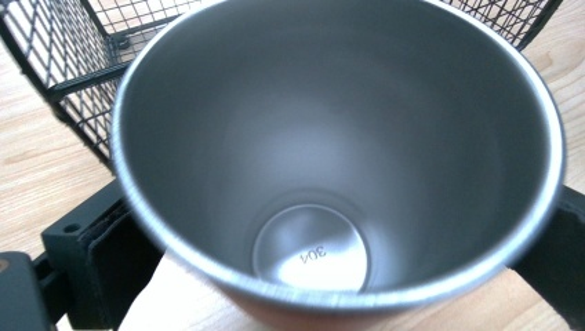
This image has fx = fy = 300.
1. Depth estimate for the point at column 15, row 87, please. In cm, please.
25.8 centimetres.
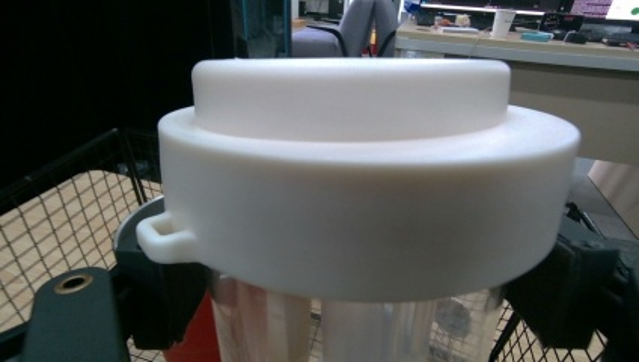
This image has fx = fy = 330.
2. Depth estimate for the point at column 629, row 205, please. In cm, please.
153.9 centimetres.
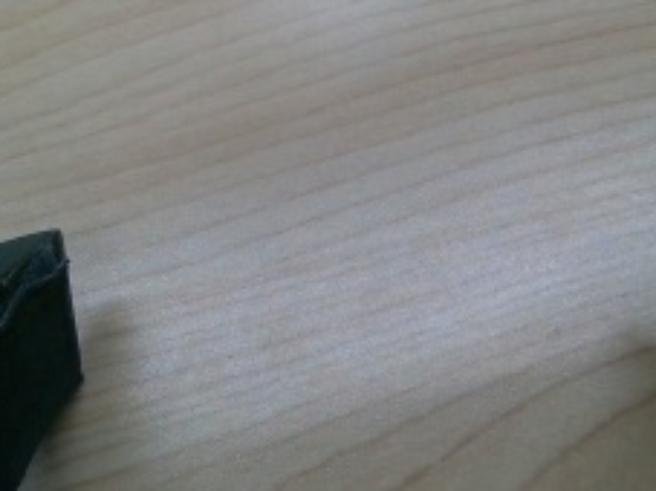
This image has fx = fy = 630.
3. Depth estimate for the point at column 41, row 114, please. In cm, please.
11.6 centimetres.
